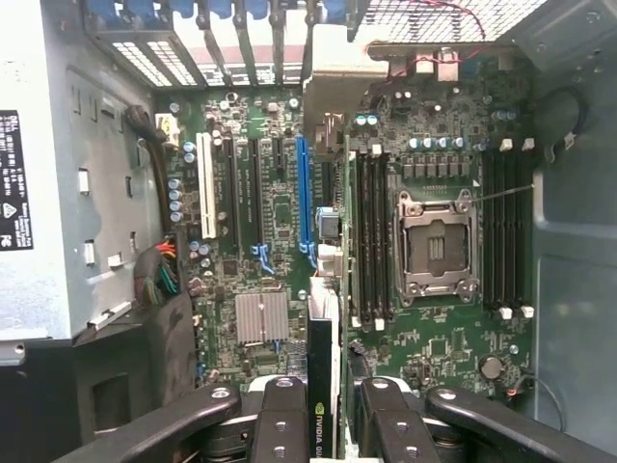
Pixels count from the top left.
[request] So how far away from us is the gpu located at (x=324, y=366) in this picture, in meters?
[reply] approximately 0.123 meters
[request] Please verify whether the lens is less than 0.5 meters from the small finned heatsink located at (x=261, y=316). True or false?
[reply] true
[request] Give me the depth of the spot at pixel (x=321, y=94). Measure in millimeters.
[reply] approximately 123 millimeters
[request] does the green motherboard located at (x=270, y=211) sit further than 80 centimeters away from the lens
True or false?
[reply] false
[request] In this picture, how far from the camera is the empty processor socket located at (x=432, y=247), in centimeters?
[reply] approximately 33.8 centimeters
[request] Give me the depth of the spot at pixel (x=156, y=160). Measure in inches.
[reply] approximately 12.1 inches
